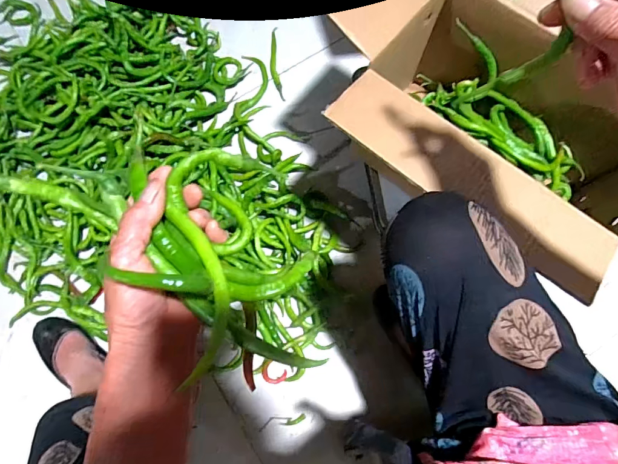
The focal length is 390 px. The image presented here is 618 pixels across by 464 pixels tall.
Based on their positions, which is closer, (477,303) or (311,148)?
(477,303)

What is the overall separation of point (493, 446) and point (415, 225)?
0.704 ft

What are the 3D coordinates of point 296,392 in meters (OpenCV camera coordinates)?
(-0.022, 0.282, 0.688)

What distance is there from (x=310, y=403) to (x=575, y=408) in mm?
429

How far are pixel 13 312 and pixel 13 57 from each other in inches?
23.15

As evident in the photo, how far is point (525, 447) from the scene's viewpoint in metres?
0.349

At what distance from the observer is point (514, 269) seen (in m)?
0.329

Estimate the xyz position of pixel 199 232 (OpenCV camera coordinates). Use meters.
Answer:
(-0.083, 0.000, 0.293)

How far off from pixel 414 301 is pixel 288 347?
15.72 inches

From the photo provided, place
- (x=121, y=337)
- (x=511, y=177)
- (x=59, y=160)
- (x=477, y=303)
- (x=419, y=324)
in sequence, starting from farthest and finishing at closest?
(x=59, y=160) > (x=511, y=177) > (x=419, y=324) > (x=477, y=303) > (x=121, y=337)

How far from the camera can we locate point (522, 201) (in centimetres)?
44.0

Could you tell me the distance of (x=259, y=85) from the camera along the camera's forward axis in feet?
2.854

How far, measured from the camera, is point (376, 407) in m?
0.731

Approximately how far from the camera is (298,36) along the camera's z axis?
0.917m

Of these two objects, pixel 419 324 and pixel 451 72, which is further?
pixel 451 72

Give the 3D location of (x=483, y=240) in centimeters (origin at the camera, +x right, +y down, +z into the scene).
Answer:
(14.2, 0.7, 32.2)

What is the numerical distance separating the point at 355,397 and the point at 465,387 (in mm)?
350

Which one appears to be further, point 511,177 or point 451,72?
point 451,72

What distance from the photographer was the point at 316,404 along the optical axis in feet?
2.245

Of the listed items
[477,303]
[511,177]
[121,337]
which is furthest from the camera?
[511,177]

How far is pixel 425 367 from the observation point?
0.393m

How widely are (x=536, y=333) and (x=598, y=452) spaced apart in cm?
11.5

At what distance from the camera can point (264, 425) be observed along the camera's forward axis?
2.212ft
